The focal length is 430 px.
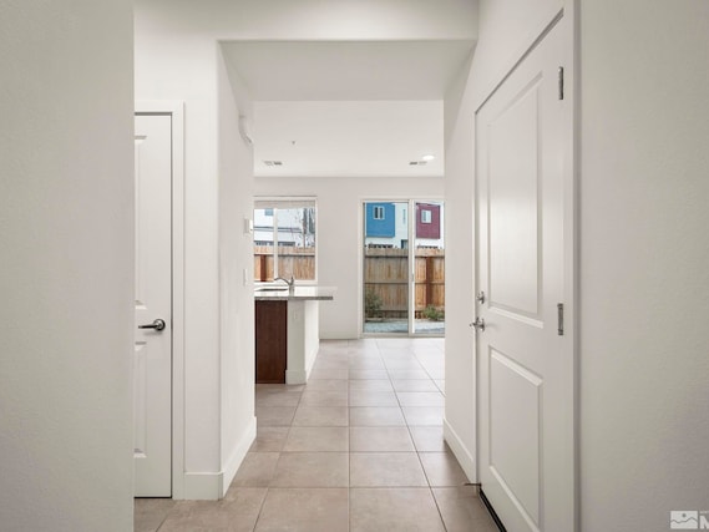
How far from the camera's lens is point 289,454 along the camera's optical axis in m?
2.80

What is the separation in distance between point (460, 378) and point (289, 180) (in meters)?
5.36

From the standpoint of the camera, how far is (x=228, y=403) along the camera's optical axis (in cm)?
246

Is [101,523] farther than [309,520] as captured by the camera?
No

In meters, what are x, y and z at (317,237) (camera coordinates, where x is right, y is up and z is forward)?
(-0.63, 0.48, 7.27)

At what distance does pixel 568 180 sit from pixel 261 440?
260cm

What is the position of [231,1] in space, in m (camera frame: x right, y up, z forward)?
(-0.65, 1.40, 2.28)

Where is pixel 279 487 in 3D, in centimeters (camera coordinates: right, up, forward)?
(-41, -122, 238)

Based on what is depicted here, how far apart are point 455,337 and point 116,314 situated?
220cm

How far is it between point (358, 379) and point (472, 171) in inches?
117

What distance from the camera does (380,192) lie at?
730cm

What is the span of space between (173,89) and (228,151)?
41 centimetres

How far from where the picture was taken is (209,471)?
2.27 meters

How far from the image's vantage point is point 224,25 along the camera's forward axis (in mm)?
2286

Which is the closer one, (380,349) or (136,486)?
(136,486)

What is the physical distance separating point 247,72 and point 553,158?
1960 mm

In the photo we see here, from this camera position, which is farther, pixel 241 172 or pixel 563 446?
pixel 241 172

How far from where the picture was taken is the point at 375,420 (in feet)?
11.2

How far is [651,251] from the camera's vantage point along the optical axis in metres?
1.03

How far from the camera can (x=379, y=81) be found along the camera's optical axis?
279 cm

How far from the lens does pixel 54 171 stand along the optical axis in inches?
32.0

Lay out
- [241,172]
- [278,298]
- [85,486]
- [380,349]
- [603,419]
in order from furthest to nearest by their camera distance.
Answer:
[380,349] → [278,298] → [241,172] → [603,419] → [85,486]

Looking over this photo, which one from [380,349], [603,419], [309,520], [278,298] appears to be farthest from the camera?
[380,349]
